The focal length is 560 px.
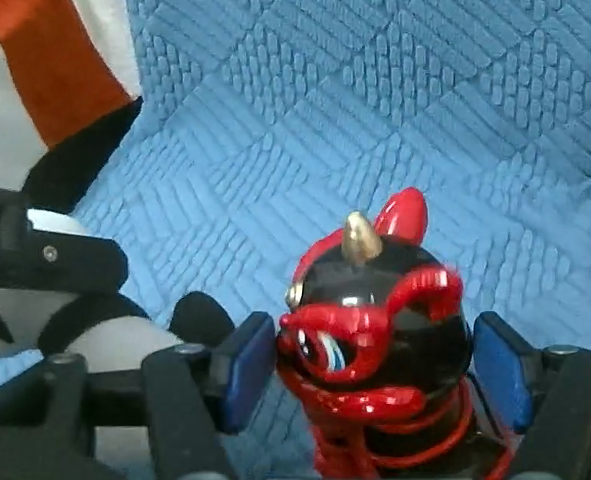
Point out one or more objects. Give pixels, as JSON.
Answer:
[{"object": "panda", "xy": [56, 320]}]

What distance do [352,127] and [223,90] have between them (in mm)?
102

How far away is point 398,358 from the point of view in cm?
12.5

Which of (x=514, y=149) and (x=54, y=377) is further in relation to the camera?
(x=514, y=149)

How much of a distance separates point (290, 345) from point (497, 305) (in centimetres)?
18.5

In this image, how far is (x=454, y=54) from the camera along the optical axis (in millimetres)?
327

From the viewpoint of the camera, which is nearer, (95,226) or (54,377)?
(54,377)

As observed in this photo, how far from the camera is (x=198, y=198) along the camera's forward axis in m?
0.394

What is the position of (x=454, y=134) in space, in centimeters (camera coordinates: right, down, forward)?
(10.4, -6.9, 35.9)

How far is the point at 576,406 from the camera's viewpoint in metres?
0.073

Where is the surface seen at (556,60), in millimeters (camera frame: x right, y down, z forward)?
(149, -103, 292)

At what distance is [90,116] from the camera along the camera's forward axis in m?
0.433

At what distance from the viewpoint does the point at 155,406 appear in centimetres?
8.1

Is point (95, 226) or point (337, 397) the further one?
point (95, 226)

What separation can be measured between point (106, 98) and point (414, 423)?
394 millimetres

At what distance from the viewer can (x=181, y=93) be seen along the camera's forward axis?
42.1 centimetres

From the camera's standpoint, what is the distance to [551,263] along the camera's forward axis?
292 mm

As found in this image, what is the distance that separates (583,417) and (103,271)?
0.572ft
